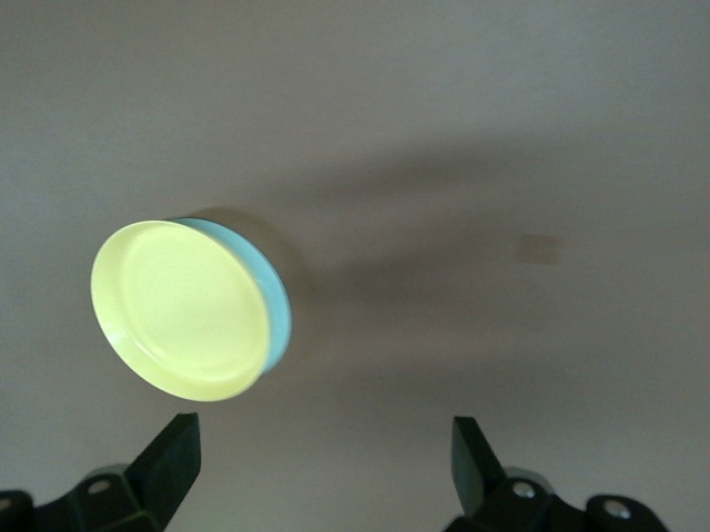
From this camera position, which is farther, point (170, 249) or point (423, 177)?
point (170, 249)

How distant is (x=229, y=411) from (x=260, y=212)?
237 mm

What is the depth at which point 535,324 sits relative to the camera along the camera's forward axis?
1.161 feet

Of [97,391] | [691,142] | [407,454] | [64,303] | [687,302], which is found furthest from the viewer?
[97,391]

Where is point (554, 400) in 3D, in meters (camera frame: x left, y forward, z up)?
(-0.171, 0.373, -0.116)

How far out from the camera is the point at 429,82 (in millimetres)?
312

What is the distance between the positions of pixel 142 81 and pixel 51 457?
0.538 m

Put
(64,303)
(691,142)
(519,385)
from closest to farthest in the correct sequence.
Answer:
1. (691,142)
2. (519,385)
3. (64,303)

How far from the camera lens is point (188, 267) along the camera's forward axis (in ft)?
1.266

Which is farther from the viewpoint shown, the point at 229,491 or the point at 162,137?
the point at 229,491

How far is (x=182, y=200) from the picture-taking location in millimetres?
400

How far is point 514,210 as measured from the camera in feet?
1.076

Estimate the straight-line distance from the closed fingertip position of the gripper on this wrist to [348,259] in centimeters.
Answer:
22.4

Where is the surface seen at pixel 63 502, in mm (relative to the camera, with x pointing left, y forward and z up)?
(70, 101, -56)

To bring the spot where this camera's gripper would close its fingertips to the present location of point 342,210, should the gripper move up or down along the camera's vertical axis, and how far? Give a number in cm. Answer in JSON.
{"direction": "up", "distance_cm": 10.9}

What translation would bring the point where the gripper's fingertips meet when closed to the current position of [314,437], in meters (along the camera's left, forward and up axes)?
(0.036, 0.295, -0.122)

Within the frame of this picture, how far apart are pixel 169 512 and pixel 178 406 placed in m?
0.410

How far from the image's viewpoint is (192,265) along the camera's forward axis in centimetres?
38.4

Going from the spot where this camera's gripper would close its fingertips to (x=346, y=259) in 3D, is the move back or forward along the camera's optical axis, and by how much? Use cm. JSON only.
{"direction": "forward", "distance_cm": 21.4}

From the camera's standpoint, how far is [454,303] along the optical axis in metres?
0.366

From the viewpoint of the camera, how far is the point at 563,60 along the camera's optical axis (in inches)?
11.29

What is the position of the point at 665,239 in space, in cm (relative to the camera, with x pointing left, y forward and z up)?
(-22.3, 30.8, 2.0)

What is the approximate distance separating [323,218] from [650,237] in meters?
0.251

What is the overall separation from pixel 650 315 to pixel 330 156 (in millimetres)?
280

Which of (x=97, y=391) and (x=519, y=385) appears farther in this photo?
(x=97, y=391)

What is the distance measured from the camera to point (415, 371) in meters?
0.399
